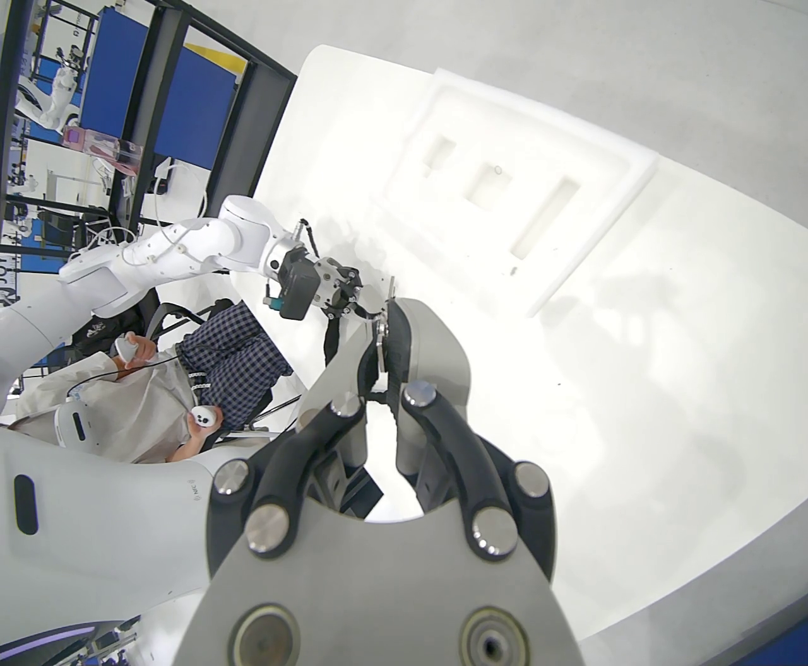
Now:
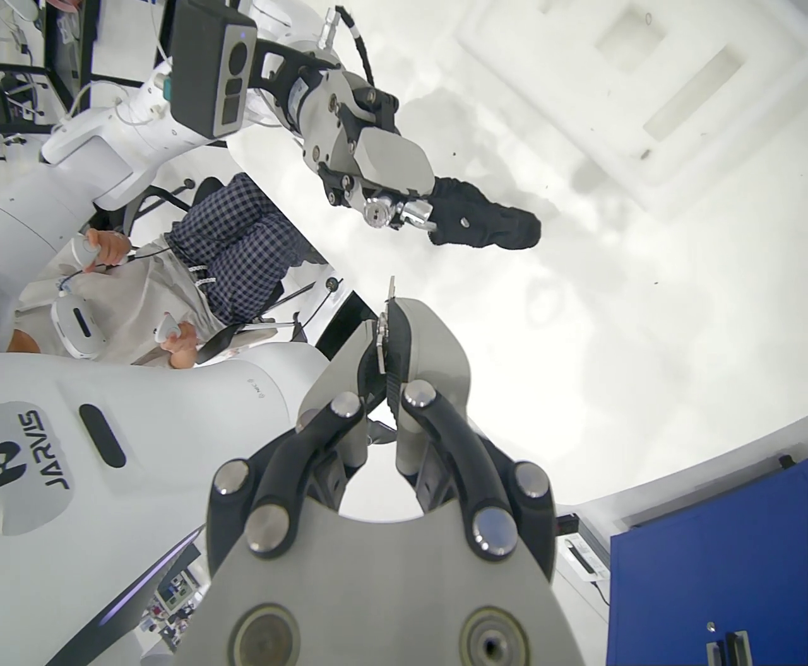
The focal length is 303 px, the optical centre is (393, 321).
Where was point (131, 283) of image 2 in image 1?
[135, 388]
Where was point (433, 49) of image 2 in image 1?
[365, 206]
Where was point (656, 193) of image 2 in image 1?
[527, 301]
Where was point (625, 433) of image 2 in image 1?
[572, 560]
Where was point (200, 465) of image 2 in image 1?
[107, 556]
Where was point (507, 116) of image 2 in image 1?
[417, 249]
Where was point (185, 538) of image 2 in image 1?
[74, 623]
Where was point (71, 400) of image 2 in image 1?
[11, 469]
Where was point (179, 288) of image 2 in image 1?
[177, 392]
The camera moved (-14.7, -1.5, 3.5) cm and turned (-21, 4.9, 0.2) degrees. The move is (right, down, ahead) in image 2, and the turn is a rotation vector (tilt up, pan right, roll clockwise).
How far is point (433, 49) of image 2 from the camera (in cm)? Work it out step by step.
Same point in image 1: (365, 206)
Lens distortion: too large to triangulate
Depth by eye ~ 38.4 cm
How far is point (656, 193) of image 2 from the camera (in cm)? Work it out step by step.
Same point in image 1: (527, 301)
Lens distortion: too large to triangulate
Depth by eye ~ 28.8 cm
